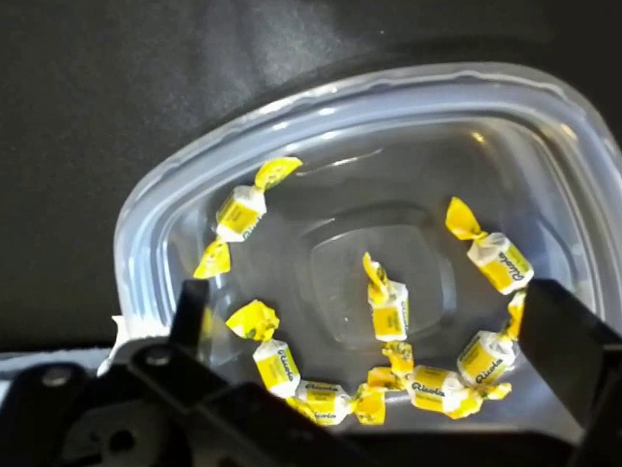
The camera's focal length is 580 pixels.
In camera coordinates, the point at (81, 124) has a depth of 0.238 m.
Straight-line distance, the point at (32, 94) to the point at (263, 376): 0.156 m.
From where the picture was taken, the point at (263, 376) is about 0.252 m away.
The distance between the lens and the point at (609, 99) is 0.217 m.
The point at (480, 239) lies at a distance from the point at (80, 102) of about 0.172 m.
